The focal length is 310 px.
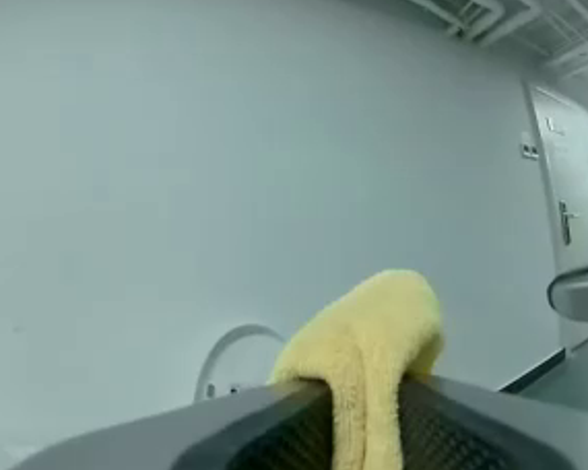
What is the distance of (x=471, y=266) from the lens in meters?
1.330

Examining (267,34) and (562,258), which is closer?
(267,34)

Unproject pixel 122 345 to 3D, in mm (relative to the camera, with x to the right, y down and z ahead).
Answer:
(-515, 325, 881)

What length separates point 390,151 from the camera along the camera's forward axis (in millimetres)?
1259

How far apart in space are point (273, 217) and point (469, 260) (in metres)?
0.961

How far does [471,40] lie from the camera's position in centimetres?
155.0

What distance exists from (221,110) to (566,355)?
248.1 centimetres

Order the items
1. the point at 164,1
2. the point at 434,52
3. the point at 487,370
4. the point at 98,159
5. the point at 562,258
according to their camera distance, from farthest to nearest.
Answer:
the point at 562,258
the point at 434,52
the point at 487,370
the point at 164,1
the point at 98,159

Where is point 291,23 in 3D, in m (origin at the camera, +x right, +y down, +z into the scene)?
(-0.040, -0.908, 1.190)

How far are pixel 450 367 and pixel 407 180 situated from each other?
876 mm

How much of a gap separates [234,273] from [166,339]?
289 mm

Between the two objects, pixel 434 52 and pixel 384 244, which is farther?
pixel 434 52

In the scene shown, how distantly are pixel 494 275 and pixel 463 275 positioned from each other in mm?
244

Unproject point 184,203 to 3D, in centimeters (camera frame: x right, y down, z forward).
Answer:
(-34.8, -9.9, 98.6)

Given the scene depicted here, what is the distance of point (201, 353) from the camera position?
3.095 feet

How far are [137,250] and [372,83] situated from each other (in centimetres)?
115.1

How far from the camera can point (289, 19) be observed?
118.9cm

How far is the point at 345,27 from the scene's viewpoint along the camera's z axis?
4.194 ft

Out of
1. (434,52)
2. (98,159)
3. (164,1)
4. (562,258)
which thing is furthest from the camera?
(562,258)

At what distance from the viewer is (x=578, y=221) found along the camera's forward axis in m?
1.779

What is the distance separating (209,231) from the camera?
0.997 meters

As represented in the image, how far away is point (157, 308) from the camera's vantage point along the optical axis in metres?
0.925

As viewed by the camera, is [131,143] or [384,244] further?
[384,244]
